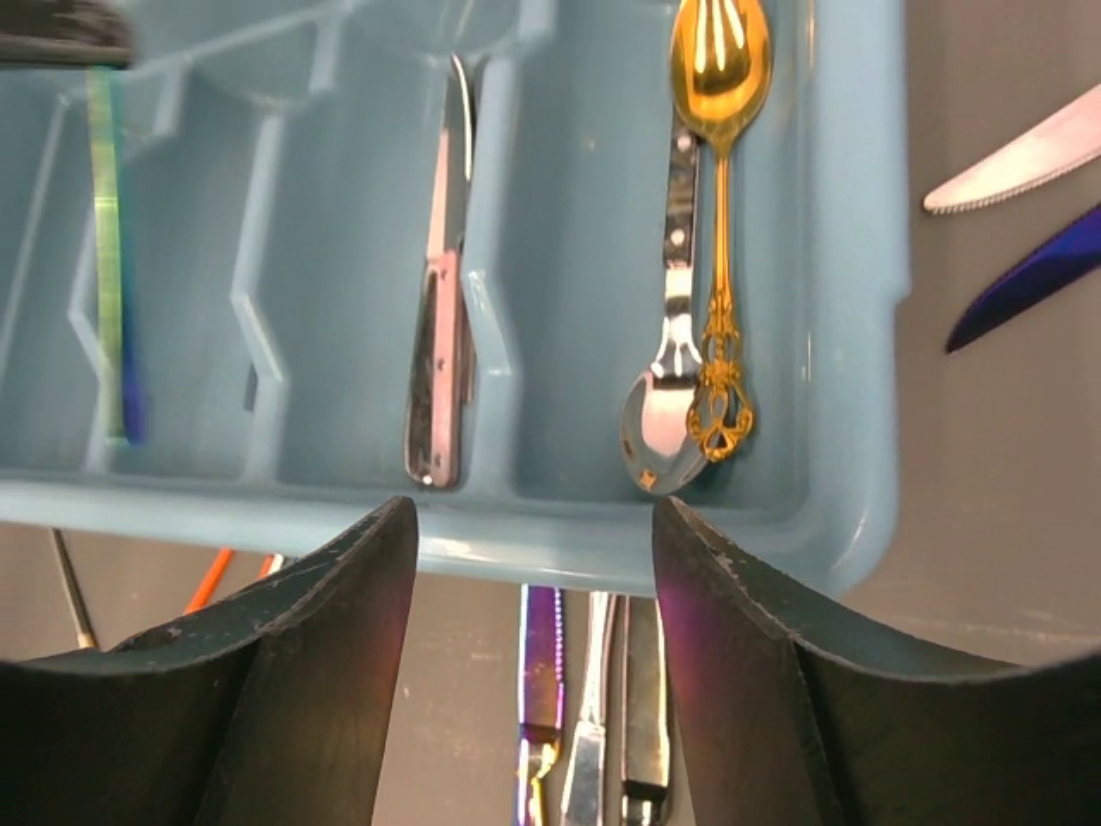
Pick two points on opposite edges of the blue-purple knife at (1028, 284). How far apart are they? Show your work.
Real span: about 1.5 cm
Edges: (1015, 266), (1040, 301)
Apparent span = sqrt((1040 - 1015)^2 + (301 - 266)^2) = 43 px
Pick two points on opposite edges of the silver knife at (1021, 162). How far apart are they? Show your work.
Real span: about 2.0 cm
Edges: (1009, 142), (1037, 186)
Apparent span = sqrt((1037 - 1009)^2 + (186 - 142)^2) = 52 px
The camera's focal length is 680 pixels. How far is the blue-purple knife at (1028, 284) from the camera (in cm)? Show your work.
Distance from the camera = focal length * real span / apparent span = 680 * 1.5 / 43 = 23.7 cm
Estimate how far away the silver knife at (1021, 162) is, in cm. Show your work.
Distance from the camera = focal length * real span / apparent span = 680 * 2.0 / 52 = 26.2 cm
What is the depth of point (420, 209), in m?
0.35
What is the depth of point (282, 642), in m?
0.07
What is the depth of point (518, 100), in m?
0.26
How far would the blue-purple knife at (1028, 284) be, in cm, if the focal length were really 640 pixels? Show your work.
Distance from the camera = focal length * real span / apparent span = 640 * 1.5 / 43 = 22.3 cm
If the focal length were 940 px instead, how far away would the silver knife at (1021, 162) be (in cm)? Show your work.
Distance from the camera = focal length * real span / apparent span = 940 * 2.0 / 52 = 36.2 cm
